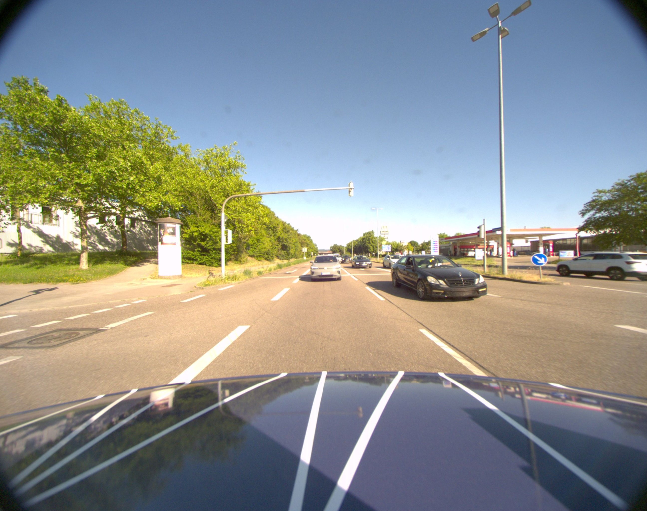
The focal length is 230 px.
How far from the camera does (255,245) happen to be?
1518 inches

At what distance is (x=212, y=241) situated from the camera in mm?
23808

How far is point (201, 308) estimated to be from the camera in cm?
775

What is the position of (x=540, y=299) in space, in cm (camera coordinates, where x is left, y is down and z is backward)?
(-733, 139, -771)

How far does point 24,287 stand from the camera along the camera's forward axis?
12573mm

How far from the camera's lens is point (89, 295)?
34.7ft

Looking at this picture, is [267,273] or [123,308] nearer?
[123,308]

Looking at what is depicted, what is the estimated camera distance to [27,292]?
10986 millimetres

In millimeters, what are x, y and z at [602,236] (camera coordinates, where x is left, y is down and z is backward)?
(-25343, -1969, -20755)

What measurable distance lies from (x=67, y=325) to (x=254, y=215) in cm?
2141

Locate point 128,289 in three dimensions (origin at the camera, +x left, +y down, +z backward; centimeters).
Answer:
(1037, 167, -1199)

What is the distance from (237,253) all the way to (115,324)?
2221cm

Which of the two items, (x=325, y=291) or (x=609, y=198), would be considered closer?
(x=325, y=291)

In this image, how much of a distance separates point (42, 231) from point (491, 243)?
10103 centimetres

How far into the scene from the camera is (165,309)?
7.83 meters

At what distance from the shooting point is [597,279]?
14.1 metres

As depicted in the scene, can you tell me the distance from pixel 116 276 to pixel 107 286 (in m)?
4.43

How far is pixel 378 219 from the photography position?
43421mm

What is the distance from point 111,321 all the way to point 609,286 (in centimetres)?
1994

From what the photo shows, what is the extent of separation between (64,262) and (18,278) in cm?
548

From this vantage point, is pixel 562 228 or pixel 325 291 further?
pixel 562 228

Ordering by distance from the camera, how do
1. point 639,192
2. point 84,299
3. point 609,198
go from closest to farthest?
point 84,299, point 639,192, point 609,198

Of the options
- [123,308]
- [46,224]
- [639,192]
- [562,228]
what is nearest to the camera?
[123,308]
